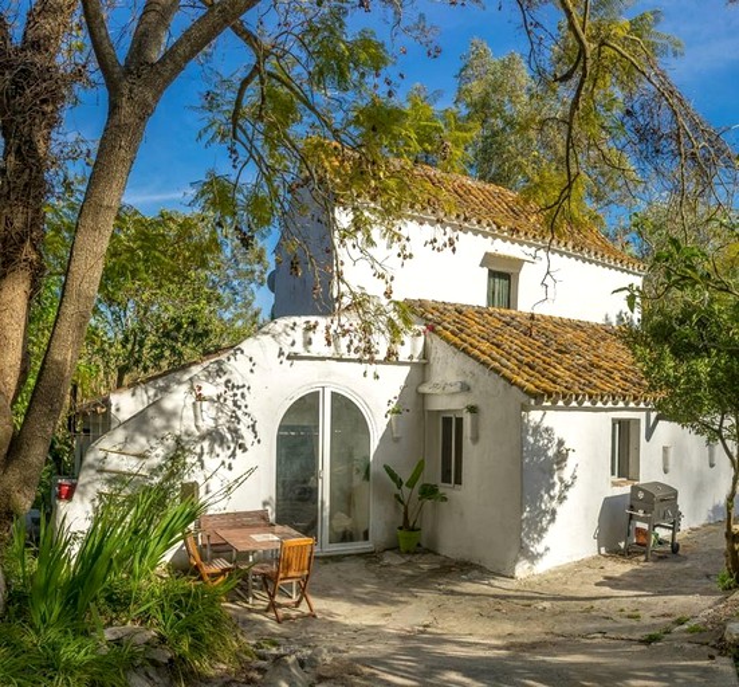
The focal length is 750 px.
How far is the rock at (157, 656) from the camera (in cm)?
590.6
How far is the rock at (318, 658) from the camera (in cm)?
704.7
